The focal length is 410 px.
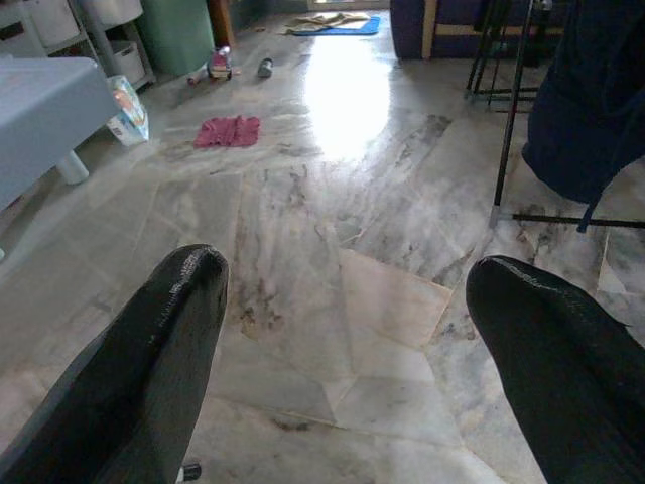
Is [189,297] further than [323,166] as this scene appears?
No

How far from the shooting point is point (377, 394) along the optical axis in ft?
2.786

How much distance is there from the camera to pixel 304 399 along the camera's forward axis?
0.851 m

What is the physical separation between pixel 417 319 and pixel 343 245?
1.008ft

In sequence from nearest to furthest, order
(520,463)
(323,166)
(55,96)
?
(55,96) < (520,463) < (323,166)

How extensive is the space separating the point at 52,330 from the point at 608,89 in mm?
1252

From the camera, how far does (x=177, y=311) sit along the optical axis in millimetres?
71

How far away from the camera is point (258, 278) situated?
109.4 centimetres

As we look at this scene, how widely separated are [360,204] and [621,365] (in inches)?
48.74

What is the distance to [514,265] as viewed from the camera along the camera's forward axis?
0.091m

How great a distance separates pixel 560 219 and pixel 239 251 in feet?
2.995

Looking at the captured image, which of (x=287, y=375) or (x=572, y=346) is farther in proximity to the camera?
(x=287, y=375)

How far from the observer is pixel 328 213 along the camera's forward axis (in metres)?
1.266

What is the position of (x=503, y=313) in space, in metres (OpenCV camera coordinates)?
(0.038, 0.015, 0.087)

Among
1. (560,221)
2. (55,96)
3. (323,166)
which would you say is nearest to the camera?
(55,96)

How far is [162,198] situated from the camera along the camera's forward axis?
1.380 meters

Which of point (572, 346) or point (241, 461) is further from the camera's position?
point (241, 461)

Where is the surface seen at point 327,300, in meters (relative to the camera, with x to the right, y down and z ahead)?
(0.002, 0.148, 1.026)

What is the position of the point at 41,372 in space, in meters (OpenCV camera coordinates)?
(-0.647, 0.298, 0.932)

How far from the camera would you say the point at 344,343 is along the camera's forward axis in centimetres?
93.8

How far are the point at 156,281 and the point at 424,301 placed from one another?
0.977m

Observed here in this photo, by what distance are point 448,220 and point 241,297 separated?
63.3 cm

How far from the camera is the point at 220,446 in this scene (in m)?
0.799
